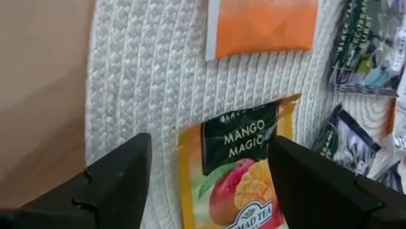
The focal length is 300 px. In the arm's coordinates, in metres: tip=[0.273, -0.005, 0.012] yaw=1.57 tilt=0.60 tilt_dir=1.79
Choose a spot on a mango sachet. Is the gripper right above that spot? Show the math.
Mango sachet: at (237, 184)
Going straight down, the gripper lands at: (193, 138)
Error right in the picture ≈ 0.026 m
Error up in the picture ≈ -0.028 m
Picture right, in the arm's axes = (cos(yaw), sin(yaw)) = (cos(1.57), sin(1.57)) = (0.001, 1.000)
Picture up, in the arm's axes = (-sin(yaw), cos(yaw)) = (-1.000, 0.001)
Move = error right × picture right + error up × picture up = 0.026 × (0.001, 1.000) + (-0.028) × (-1.000, 0.001) = (0.028, 0.026) m
Goal = tip + move = (0.273, -0.005) + (0.028, 0.026) = (0.301, 0.021) m
Length of the move = √(0.028² + 0.026²) = 0.038 m
Lined up (within 0.02 m)? 0.038 ≥ 0.02, so no
